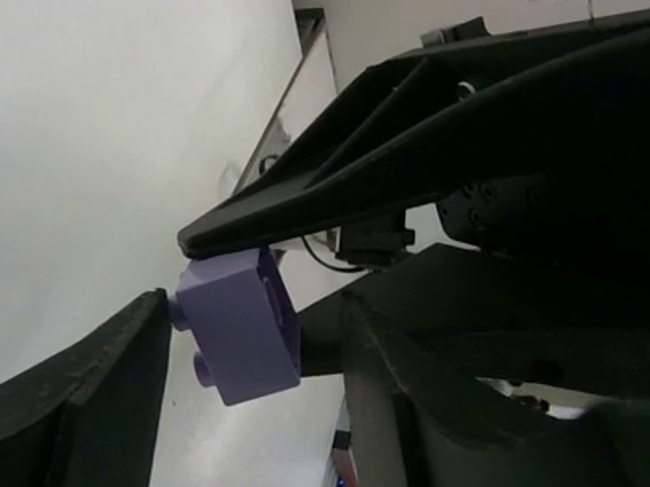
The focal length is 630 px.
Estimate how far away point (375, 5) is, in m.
0.78
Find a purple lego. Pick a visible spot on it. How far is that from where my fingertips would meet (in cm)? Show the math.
Where the fingertips would meet: pixel (252, 306), depth ≈ 14.9 cm
Purple lego: pixel (230, 299), depth ≈ 14.3 cm
Forward = object depth − fingertip depth = 14.3 − 14.9 = -0.6 cm
Right of the fingertips ≈ -0.5 cm
Down from the fingertips ≈ -0.2 cm
Total distance = √(forward² + right² + down²) = √((-0.6)² + (-0.5)² + (-0.2)²) = 0.8 cm
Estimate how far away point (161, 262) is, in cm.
47.4
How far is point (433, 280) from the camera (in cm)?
17.4
